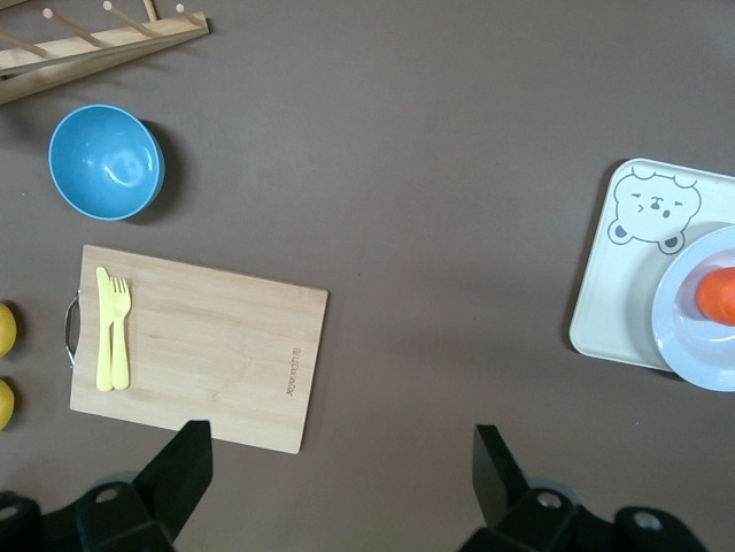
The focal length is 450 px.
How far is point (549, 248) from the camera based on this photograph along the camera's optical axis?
589 mm

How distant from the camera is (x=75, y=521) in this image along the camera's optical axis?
100 millimetres

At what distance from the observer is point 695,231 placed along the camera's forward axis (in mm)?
580

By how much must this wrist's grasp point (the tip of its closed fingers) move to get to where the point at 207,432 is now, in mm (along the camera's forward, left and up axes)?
(-15, 45, 11)

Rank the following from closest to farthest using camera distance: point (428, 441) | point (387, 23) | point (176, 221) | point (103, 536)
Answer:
1. point (103, 536)
2. point (387, 23)
3. point (176, 221)
4. point (428, 441)

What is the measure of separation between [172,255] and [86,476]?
357 millimetres

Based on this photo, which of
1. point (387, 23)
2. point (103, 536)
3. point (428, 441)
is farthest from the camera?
point (428, 441)

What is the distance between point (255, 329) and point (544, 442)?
1.424 feet

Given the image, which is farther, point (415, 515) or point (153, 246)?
point (415, 515)

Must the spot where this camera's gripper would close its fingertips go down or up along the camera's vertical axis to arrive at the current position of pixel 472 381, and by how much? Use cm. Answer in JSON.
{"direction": "down", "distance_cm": 7.6}

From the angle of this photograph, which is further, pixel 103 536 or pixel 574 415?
pixel 574 415

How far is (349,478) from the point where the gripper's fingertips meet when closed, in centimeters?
52.7

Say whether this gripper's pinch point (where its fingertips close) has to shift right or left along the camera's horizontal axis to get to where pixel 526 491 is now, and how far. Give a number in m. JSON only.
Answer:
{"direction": "right", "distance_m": 0.051}

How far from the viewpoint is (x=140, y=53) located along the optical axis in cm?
55.1

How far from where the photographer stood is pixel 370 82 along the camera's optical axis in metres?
0.559

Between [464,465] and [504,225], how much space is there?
34.2 cm

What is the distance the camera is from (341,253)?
592mm

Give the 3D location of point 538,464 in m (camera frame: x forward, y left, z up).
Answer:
(0.632, -0.238, -0.261)

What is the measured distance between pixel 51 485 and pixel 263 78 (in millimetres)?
655

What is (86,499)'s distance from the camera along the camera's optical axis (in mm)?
106

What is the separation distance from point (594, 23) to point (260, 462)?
28.77 inches

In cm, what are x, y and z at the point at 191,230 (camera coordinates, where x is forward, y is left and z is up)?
(58.9, 23.9, 6.7)

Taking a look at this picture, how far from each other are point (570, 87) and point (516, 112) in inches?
2.88

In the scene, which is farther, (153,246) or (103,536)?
(153,246)

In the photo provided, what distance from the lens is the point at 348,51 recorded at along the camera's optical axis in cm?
55.3

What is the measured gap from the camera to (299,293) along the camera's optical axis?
1.927ft

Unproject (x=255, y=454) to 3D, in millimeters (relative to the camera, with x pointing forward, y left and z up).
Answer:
(636, 166, -249)
